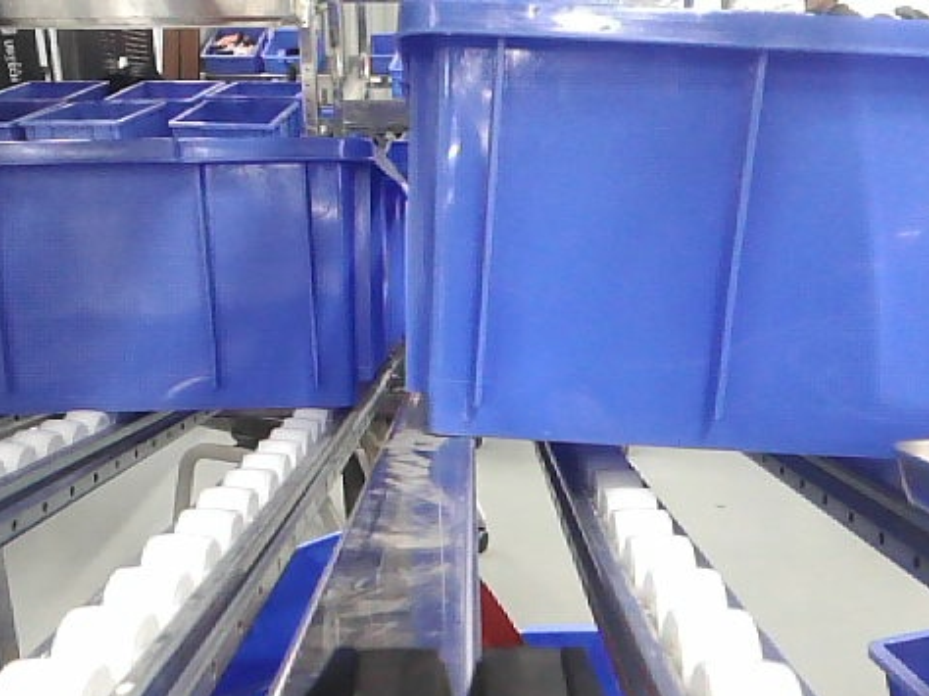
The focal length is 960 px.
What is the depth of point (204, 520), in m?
0.407
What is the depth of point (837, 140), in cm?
38.9
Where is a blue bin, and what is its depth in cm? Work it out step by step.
Location: (120, 275)
Edges: (105, 142), (110, 409)
Size in pixels = √((110 - 105)² + (409 - 142)²) = 267 px
Physical size ≈ 16.9 cm
Distance = focal length × physical size / size in pixels = 960 × 16.9 / 267 = 60.8 cm
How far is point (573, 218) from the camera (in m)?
0.389
